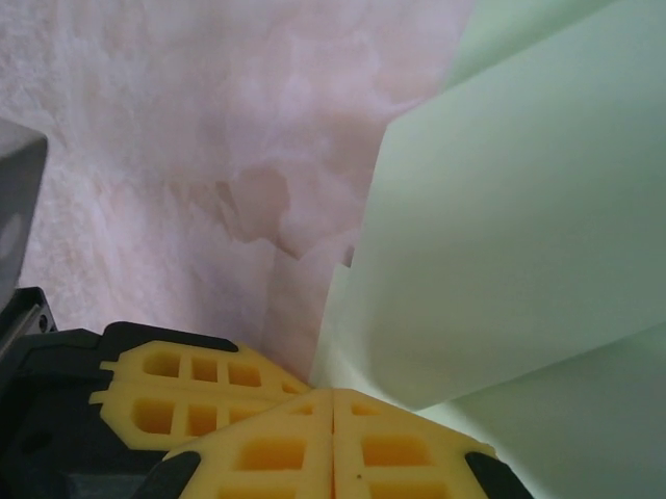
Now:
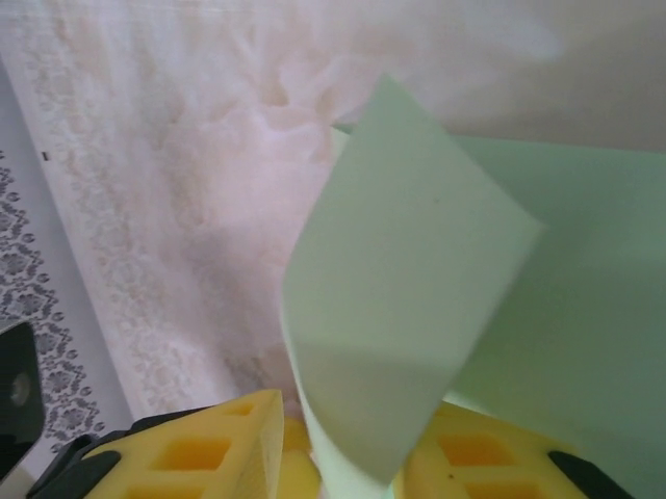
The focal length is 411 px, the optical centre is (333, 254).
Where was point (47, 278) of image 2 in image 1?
out of view
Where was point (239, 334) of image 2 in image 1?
[208, 147]
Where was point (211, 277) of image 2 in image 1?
[184, 63]
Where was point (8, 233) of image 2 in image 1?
out of view
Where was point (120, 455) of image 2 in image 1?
on the gripper
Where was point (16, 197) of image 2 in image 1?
out of view
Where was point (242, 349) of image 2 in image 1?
[206, 170]
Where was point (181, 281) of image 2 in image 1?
[131, 73]
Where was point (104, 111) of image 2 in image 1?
out of view
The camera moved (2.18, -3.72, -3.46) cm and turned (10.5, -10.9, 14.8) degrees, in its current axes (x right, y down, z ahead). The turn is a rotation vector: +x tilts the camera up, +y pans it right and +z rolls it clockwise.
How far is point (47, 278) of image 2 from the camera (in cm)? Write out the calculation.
Match in image 1: out of view, so can't triangulate
Depth by eye: about 55.8 cm
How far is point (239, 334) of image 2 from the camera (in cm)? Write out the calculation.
Match in image 1: (208, 147)
Lens distortion: small
With the camera's turn undone = (208, 147) rotated by (-10.5, 10.9, -14.8) degrees = (279, 250)
Parallax in y = 250 - 334 = -84 px
Pixels from centre = 250 - 254 = -4 px
Depth = (focal length * move down - pixels from centre * move ahead) / parallax = (411 * (-3.72) - (-4) * (-3.46)) / (-84) = (-1528.92 - 13.84) / (-84) = -1542.76 / (-84) = 18.4 cm
